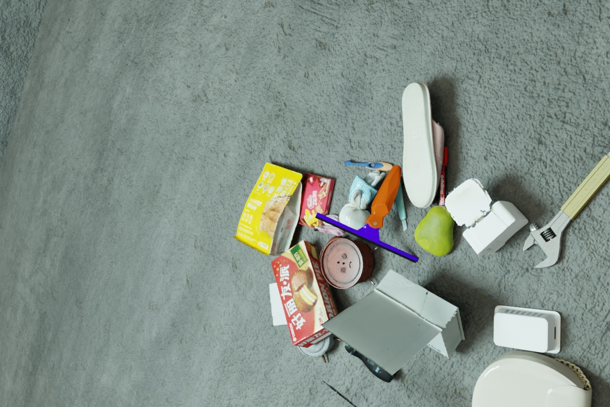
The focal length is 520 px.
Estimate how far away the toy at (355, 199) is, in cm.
122.7
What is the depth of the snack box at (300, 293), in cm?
126.9
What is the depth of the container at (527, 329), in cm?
101.3
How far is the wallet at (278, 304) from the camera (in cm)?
136.9
